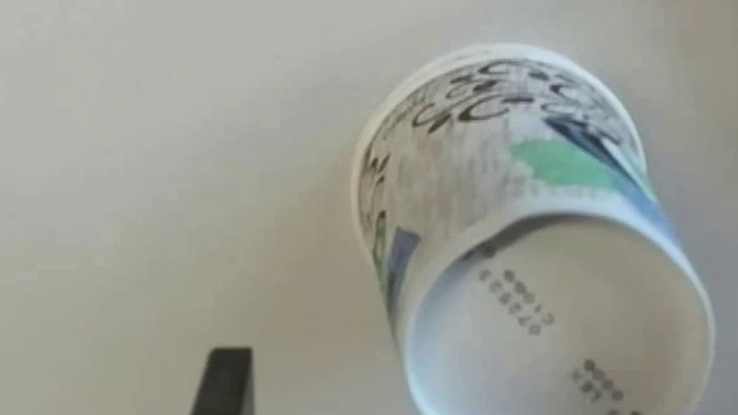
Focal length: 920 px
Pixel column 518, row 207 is 12.6 centimetres above the table.
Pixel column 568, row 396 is 13.2 centimetres above the table.
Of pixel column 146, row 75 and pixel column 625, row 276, pixel column 146, row 75 is lower.
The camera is 29.2 centimetres above the table.
